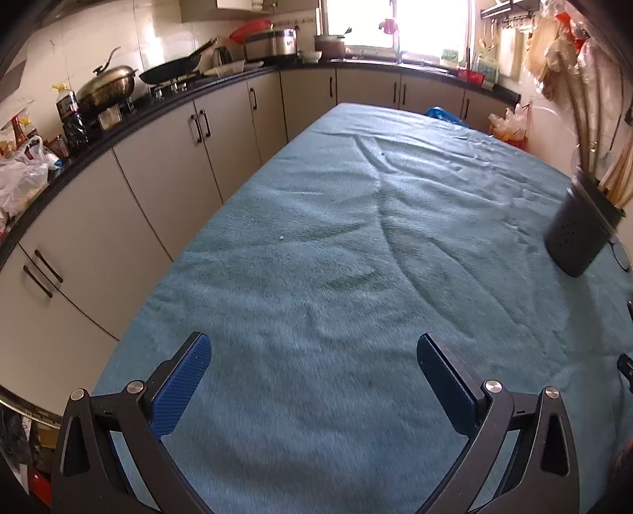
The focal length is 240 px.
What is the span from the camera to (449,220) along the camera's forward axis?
0.655 feet

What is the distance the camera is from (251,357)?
128 millimetres

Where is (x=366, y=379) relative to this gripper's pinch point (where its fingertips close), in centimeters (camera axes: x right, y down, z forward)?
(2.8, 2.7, -1.2)

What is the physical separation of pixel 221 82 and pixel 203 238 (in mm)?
1035

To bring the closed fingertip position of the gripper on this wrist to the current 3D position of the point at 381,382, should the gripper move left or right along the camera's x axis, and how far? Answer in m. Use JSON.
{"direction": "right", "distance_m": 0.036}

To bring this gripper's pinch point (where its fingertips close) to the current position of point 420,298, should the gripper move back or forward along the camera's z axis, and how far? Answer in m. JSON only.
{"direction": "forward", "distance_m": 0.019}

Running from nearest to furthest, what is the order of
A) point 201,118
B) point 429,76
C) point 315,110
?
point 201,118 → point 429,76 → point 315,110

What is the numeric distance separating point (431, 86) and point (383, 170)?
1.226 metres

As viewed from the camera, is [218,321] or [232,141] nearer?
[218,321]

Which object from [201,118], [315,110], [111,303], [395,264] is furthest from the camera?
[315,110]

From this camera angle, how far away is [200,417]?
10.3 cm

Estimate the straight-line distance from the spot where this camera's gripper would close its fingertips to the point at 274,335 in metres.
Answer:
0.025

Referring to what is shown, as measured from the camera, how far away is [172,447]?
88mm

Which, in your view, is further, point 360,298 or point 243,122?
point 243,122

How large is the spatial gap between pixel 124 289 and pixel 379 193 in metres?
0.859

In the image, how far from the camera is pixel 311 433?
100 mm

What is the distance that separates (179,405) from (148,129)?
2.835 feet

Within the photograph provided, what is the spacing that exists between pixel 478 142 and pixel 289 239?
42.9 cm

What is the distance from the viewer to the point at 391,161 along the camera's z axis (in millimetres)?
272

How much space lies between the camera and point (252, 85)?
97.9 centimetres

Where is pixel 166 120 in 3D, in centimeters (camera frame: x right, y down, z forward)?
(-52.0, -50.2, 62.8)

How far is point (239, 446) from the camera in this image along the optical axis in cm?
9.4

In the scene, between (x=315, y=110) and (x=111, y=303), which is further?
(x=315, y=110)

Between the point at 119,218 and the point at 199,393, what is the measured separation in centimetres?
75.7

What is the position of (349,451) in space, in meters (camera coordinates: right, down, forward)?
(0.017, 0.093, 0.093)

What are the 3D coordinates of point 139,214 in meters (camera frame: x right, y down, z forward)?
(-0.595, -0.166, 0.658)

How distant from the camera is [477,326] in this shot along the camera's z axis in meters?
0.133
